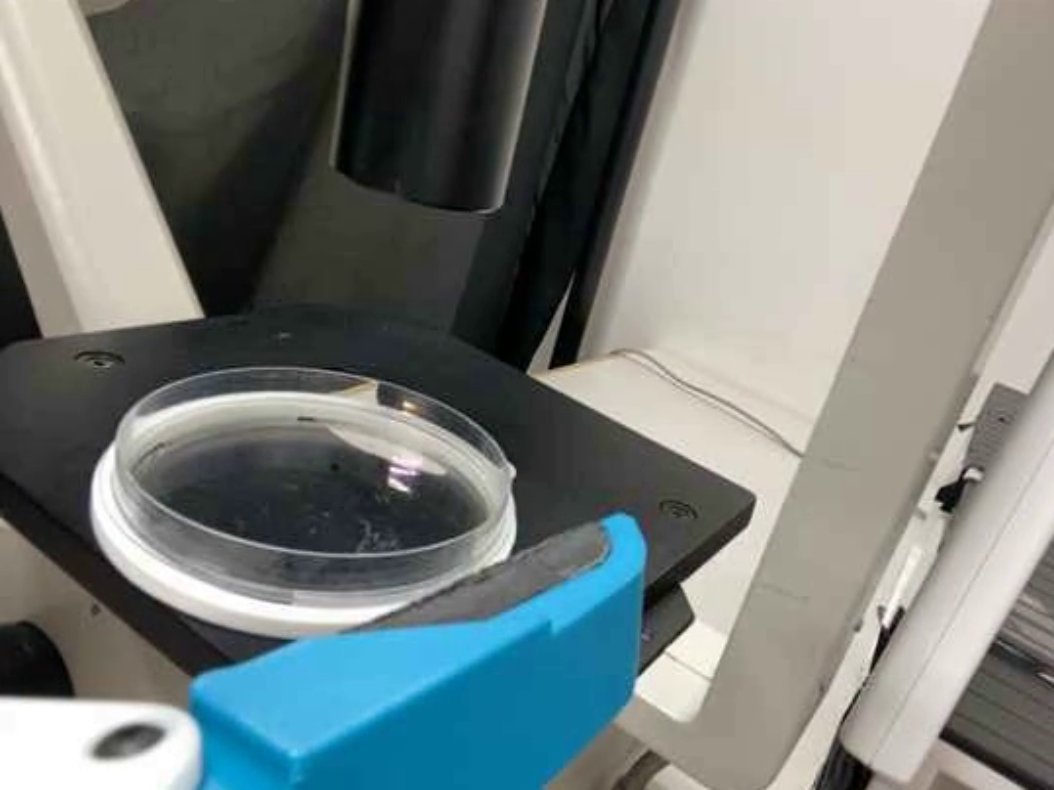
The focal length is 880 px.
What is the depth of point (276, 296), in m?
0.834
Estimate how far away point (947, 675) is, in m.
0.216
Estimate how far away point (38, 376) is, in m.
0.243
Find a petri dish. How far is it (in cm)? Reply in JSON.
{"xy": [270, 501], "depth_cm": 22.0}
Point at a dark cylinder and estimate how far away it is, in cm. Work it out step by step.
Location: (440, 43)
Edge pixels: (344, 60), (526, 86)
Span in the image = sqrt((526 - 344)^2 + (86 - 60)^2) = 184 px
Actual span: about 4.3 cm
Distance from the camera = focal length * actual span / span in the image = 880 * 4.3 / 184 = 20.6 cm
